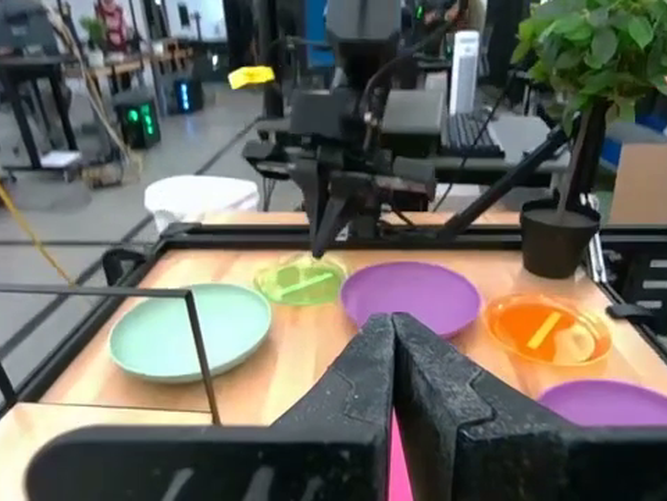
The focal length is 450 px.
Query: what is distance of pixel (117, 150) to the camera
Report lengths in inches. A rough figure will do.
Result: 190 inches.
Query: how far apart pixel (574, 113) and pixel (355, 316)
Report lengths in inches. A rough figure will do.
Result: About 16 inches.
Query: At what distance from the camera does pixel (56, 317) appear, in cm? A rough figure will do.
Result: That's 230 centimetres.
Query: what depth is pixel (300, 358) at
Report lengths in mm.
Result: I'd say 540 millimetres.
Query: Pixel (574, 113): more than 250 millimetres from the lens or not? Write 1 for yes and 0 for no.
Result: 1
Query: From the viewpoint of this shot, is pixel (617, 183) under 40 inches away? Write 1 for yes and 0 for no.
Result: 0
